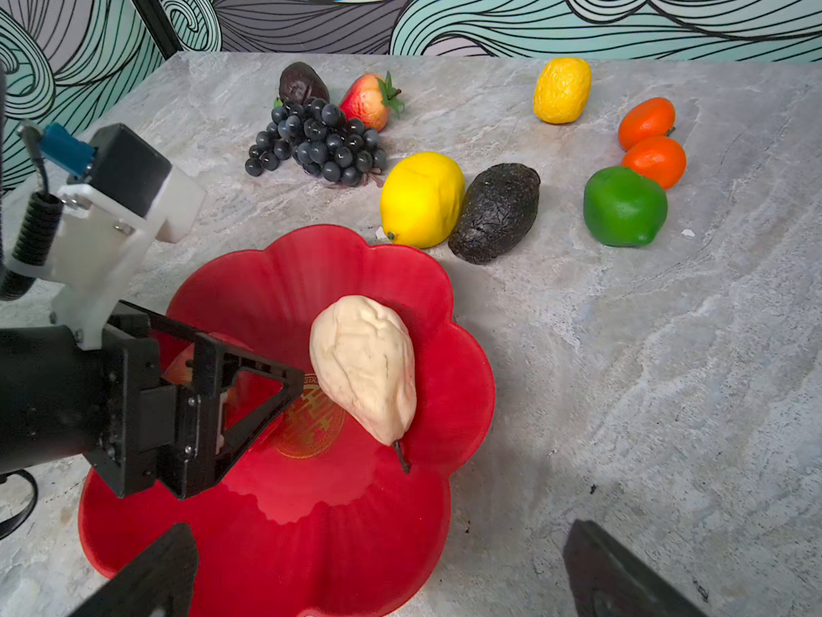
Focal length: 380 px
[INFO] farther object (the avocado seen at (500, 207) | the red scalloped fruit bowl seen at (318, 531)): the avocado
[INFO] further back: the strawberry seen at (370, 100) or the lemon seen at (422, 195): the strawberry
[INFO] width of the avocado seen at (500, 207): 2.1 in
